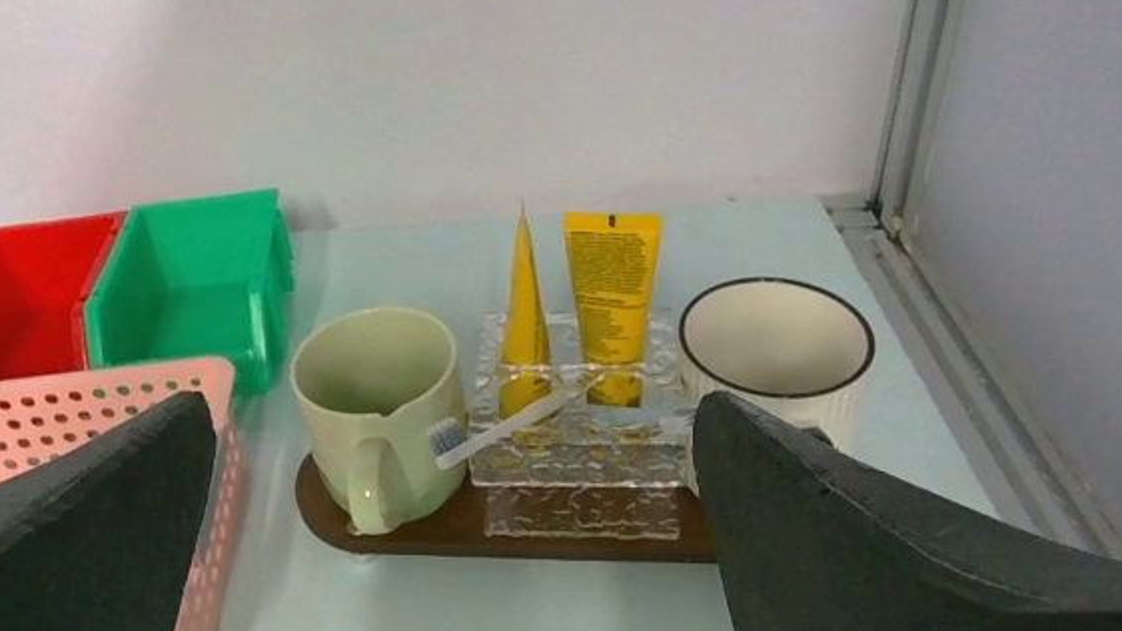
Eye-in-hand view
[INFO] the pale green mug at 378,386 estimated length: 11.5 cm
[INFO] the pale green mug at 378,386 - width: 7.7 cm
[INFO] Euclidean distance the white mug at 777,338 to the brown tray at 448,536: 20.1 cm
